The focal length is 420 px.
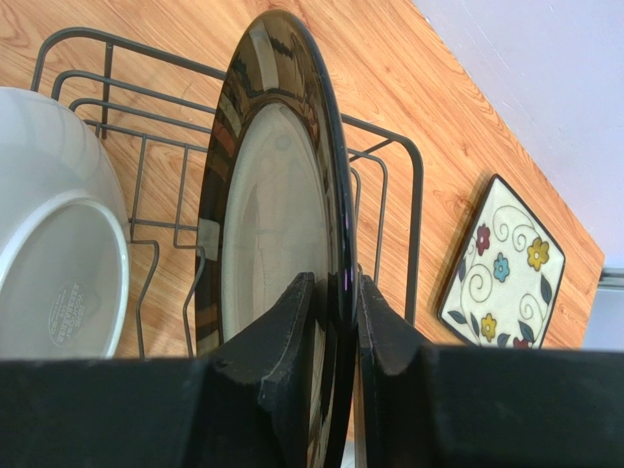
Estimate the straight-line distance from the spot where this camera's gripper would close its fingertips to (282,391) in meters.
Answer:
0.09

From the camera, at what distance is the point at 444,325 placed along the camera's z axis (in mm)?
493

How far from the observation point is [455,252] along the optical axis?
0.51 meters

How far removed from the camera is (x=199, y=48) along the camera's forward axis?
35.1 cm

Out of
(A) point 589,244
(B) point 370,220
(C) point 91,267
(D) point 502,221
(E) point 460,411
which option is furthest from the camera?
(A) point 589,244

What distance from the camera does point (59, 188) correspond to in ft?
0.59

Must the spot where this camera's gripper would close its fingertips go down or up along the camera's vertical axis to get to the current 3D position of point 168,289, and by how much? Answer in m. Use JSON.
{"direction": "down", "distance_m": 0.027}

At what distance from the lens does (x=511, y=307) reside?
550 mm

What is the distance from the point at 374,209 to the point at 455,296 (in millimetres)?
149

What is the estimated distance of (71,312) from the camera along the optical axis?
0.682 feet

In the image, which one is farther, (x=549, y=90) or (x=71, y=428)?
(x=549, y=90)

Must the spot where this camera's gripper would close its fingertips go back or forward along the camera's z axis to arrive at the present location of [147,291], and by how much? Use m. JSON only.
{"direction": "forward", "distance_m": 0.176}

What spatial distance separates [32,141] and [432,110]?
0.43m

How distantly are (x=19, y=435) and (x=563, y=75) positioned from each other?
1.887 ft

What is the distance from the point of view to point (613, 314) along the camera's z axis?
71.7 centimetres

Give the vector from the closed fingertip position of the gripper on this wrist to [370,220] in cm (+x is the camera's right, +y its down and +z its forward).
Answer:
(5.5, -3.1, 29.1)

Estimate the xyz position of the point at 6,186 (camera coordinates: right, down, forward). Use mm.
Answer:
(-110, -17, 155)

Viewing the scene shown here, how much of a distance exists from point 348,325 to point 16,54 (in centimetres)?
31.0

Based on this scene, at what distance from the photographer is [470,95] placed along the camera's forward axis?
1.755 feet

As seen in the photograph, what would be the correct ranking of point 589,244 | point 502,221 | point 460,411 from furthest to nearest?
point 589,244 → point 502,221 → point 460,411

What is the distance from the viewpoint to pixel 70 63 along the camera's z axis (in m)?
0.30

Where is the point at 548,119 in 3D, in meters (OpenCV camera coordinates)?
(0.311, -0.150, 0.531)

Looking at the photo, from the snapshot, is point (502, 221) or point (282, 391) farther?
point (502, 221)

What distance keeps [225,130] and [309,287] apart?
14.4cm

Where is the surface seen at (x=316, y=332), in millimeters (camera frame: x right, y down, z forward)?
(2, 29, 122)

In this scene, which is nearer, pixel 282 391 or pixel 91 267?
pixel 282 391

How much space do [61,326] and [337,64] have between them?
0.34 metres
